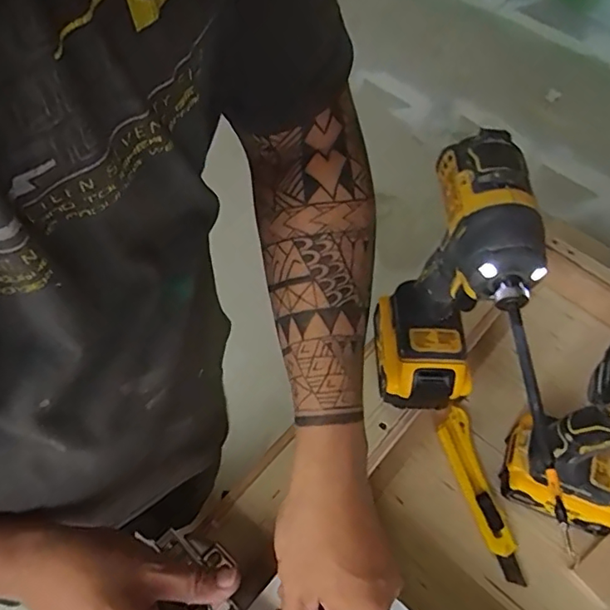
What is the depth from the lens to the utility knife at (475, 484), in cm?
53.5
